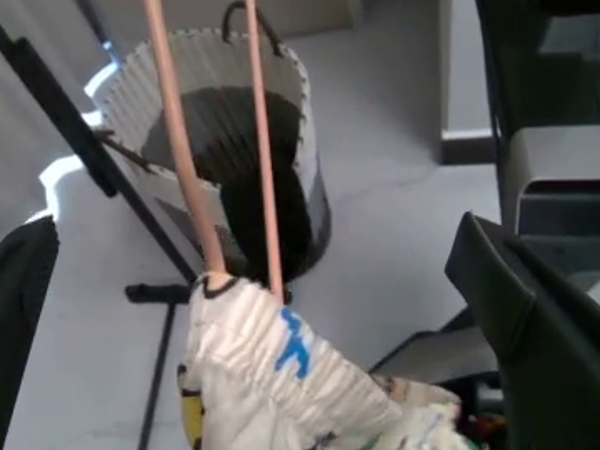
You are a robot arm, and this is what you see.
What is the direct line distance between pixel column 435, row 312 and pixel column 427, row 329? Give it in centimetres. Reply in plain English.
The real-world distance between pixel column 435, row 312 and pixel column 427, row 329 is approximately 4 centimetres.
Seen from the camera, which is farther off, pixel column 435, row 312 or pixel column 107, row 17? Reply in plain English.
Measured from the camera, the farther of pixel column 435, row 312 and pixel column 107, row 17 is pixel column 107, row 17.
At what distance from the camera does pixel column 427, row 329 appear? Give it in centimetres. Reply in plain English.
The camera is separated from pixel column 427, row 329 by 113 centimetres.
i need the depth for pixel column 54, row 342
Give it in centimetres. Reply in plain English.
The camera is separated from pixel column 54, row 342 by 129 centimetres.
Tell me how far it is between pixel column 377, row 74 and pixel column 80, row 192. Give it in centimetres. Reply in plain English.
Pixel column 80, row 192 lies at a distance from pixel column 377, row 74 of about 91 centimetres.
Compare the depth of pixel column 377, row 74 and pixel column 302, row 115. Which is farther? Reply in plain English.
Of the two, pixel column 377, row 74 and pixel column 302, row 115, the farther is pixel column 377, row 74.
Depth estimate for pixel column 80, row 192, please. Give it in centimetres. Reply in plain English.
The estimated depth of pixel column 80, row 192 from the camera is 155 centimetres.
